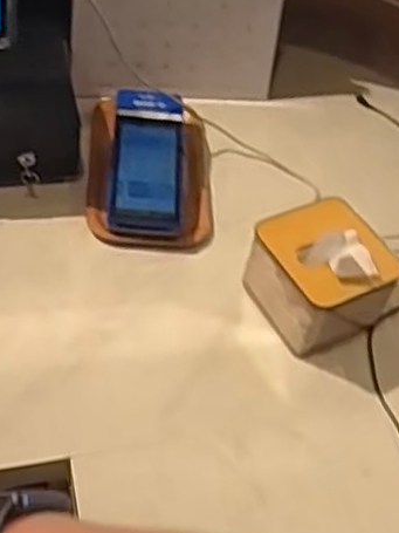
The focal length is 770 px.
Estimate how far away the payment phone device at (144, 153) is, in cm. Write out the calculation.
Edges: (149, 89), (142, 236)
Actual size ≈ 16.3 cm
Size in the image = √((149 - 142)² + (236 - 89)²) = 147 px
Depth = focal length · actual size / size in the image = 770 · 16.3 / 147 = 85.4 cm
